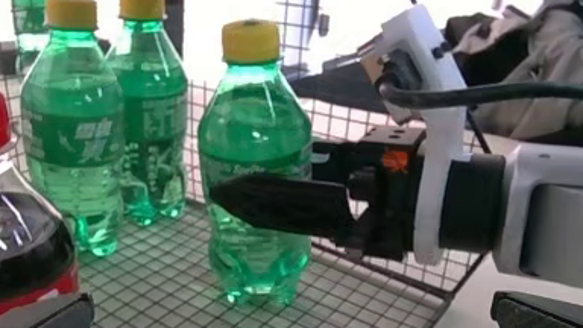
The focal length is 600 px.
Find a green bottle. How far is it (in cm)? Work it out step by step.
Location: (72, 99)
Opposite edges: (23, 127), (122, 123)
Size in pixels = √((122 − 23)² + (127 − 123)²) = 99 px
True size ≈ 5.6 cm
Distance = focal length × true size ÷ size in pixels = 600 × 5.6 ÷ 99 = 33.9 cm
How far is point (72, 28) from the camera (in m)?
0.342
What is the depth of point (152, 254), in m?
0.410
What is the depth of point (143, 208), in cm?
43.3
